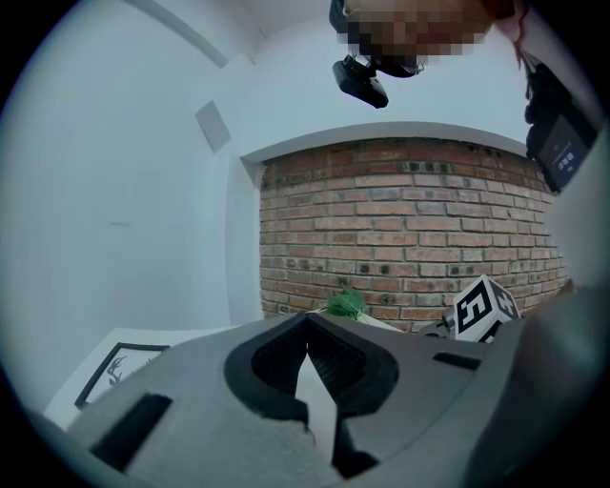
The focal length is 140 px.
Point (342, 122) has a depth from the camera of 41.9 centimetres.
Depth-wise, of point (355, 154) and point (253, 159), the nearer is point (355, 154).
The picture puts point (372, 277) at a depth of 52.0 centimetres.
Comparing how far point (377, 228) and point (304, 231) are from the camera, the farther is point (304, 231).
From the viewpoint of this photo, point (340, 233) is 57.1 centimetres away.
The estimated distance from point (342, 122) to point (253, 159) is 44.7 centimetres.
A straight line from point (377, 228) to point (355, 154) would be 33.2 centimetres long.
